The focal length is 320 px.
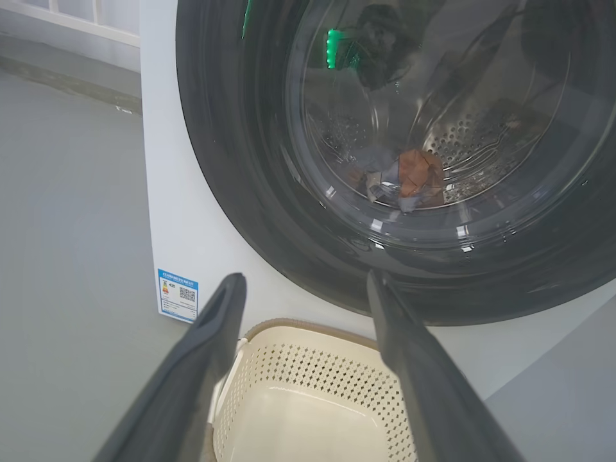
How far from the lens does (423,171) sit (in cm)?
39.3

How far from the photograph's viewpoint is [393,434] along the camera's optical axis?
0.481 m

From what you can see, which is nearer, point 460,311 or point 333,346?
point 460,311

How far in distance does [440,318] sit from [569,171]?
205mm

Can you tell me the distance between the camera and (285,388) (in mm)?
512

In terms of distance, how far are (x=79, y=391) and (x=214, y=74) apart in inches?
18.52

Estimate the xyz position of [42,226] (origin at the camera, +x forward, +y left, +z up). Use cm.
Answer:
(63.7, 54.6, 0.8)

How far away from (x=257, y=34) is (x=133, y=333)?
1.626 ft

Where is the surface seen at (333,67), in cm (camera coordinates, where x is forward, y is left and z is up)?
(30.9, -2.8, 16.6)

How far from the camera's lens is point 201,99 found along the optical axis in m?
0.279

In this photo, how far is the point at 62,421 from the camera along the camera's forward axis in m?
0.407

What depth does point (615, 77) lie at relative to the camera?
228mm

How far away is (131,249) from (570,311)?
0.752 meters

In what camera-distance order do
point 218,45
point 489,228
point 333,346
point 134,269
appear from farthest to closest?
point 134,269 > point 333,346 > point 489,228 > point 218,45

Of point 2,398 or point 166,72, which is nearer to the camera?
point 166,72

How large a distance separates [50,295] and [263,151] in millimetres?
496

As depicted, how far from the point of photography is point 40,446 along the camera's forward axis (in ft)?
1.246

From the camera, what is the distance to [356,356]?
0.469 m

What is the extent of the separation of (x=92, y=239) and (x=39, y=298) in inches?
6.37

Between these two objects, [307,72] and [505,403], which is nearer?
[307,72]

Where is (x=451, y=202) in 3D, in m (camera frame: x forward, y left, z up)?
(0.379, -0.179, 0.035)

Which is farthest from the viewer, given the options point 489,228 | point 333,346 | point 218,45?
point 333,346

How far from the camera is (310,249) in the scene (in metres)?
0.356
